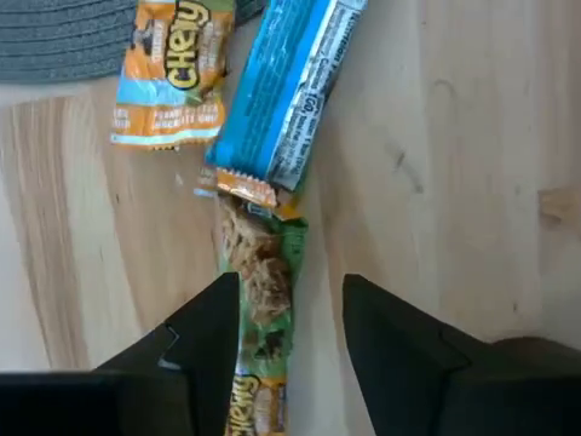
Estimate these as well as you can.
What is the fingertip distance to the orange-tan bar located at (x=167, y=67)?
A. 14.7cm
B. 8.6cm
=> B
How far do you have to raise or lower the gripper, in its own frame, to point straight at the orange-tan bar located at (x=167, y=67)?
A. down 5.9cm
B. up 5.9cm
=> B
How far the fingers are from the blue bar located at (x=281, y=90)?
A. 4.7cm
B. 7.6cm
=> B
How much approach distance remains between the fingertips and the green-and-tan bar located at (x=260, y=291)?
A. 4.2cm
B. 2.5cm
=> A
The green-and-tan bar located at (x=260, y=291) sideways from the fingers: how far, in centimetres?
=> Left 0.8cm
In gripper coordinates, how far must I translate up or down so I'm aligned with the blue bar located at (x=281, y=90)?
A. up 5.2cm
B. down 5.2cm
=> A
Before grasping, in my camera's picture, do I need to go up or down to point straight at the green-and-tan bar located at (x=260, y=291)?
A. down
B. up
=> A
